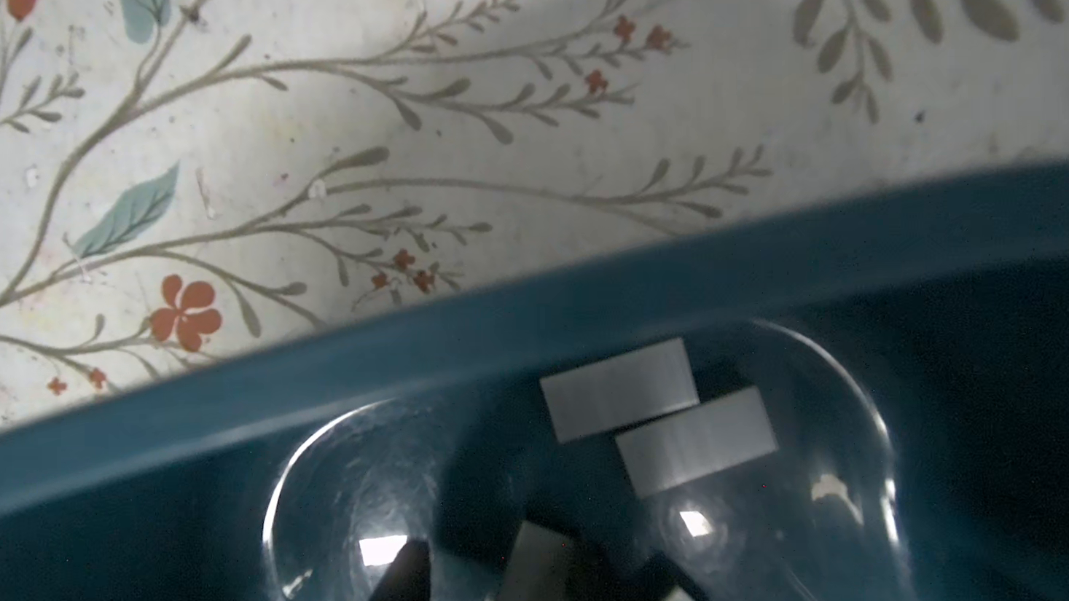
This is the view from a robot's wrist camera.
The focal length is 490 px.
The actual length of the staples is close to 3 cm.
